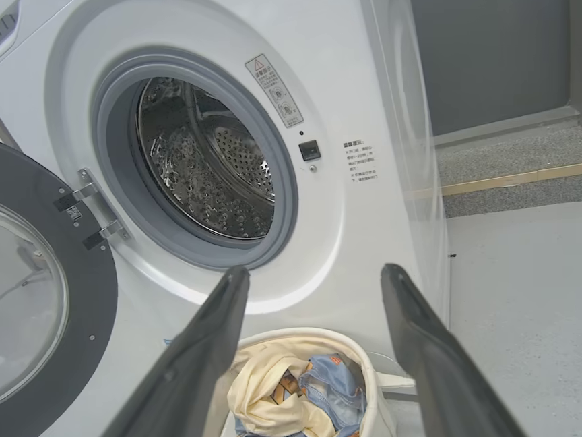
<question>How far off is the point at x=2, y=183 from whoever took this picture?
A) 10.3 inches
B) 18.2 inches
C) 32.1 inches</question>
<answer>B)</answer>
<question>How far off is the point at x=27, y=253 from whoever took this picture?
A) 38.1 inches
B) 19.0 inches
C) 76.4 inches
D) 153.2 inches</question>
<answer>B)</answer>
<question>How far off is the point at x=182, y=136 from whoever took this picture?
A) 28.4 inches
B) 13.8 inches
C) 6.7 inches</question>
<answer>A)</answer>
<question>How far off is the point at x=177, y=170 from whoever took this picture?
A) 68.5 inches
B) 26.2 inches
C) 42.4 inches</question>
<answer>B)</answer>
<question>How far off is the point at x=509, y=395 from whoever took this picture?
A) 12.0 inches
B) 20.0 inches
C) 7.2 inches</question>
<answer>B)</answer>
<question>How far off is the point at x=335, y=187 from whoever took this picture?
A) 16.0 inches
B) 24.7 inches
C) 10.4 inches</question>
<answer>A)</answer>
